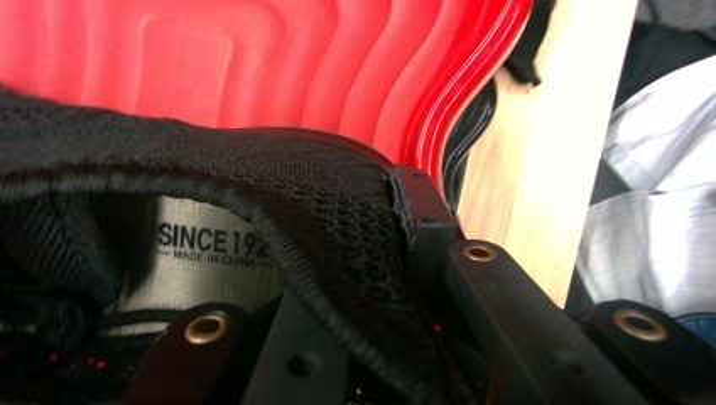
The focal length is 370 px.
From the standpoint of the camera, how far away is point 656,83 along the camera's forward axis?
45.5cm

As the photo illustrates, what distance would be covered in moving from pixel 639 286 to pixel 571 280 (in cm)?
7.9

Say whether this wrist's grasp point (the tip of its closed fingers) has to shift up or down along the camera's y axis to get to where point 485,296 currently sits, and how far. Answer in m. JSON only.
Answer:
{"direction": "down", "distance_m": 0.022}

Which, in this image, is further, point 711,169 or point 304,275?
point 711,169

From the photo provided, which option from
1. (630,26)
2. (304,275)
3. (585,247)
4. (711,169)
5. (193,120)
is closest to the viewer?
(304,275)

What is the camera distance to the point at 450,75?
0.593ft

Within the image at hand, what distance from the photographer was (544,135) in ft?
1.486

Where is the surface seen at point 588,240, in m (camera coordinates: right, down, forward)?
(0.320, 0.052, 0.506)

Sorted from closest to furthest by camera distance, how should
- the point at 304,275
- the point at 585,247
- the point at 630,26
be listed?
the point at 304,275
the point at 630,26
the point at 585,247

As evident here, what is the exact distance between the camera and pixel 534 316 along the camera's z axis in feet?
0.200

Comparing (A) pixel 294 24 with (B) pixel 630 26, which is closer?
(A) pixel 294 24

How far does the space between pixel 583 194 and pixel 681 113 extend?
15.3 centimetres

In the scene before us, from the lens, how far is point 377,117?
0.185 m

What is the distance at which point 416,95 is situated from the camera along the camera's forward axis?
0.185 m

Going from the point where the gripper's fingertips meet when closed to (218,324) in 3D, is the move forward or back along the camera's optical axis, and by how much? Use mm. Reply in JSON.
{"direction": "back", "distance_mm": 42}

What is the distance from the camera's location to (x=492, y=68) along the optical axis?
0.183 metres

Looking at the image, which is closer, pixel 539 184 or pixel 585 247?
pixel 539 184

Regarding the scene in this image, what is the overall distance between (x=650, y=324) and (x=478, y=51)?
0.493ft

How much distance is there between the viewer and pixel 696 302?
0.416 metres

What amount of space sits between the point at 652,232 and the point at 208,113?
0.486 meters

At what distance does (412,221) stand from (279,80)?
118mm

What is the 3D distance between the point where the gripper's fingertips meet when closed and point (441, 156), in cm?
9.3

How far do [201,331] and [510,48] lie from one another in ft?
0.616

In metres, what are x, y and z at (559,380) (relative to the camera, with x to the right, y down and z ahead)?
(0.027, 0.024, 0.049)

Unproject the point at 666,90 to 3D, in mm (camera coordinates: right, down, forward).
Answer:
(380, -139, 449)

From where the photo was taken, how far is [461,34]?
7.20 inches

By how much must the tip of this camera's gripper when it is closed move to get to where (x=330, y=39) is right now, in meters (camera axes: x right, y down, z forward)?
(-0.018, -0.073, 0.067)
